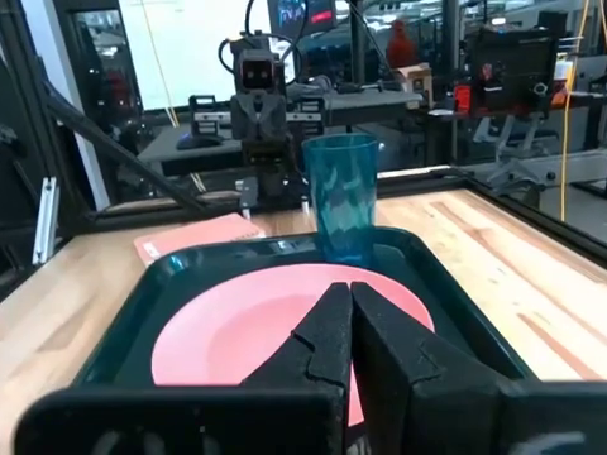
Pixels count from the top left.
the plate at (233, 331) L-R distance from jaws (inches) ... left: 3.5
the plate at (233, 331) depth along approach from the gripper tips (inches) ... 9.9
